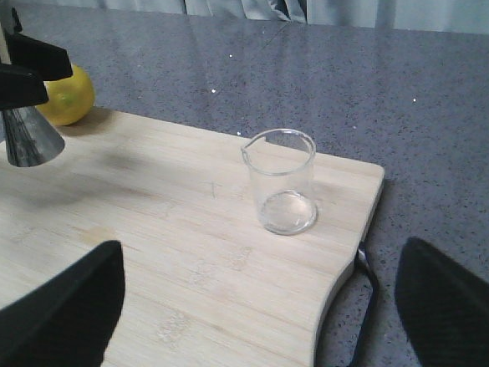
* **claw tip to the lemon at (72, 94) distance:** 35 centimeters
